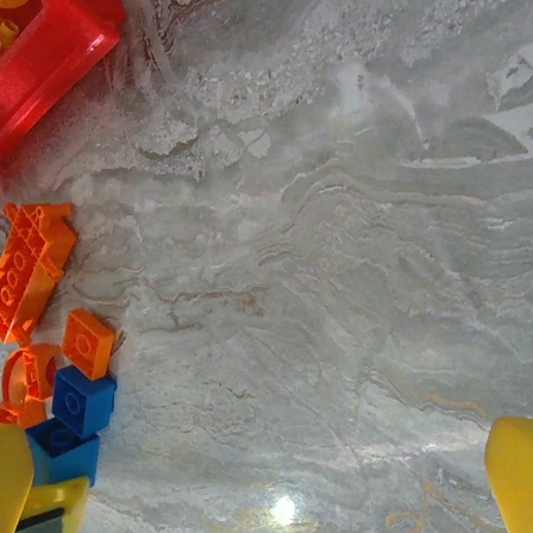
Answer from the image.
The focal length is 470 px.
**How far is the long orange lego located at 42,240 from the end of the gripper fingers? [inches] Use a full sentence.**
From the end effector fingertips to the long orange lego located at 42,240 it is 8.7 inches.

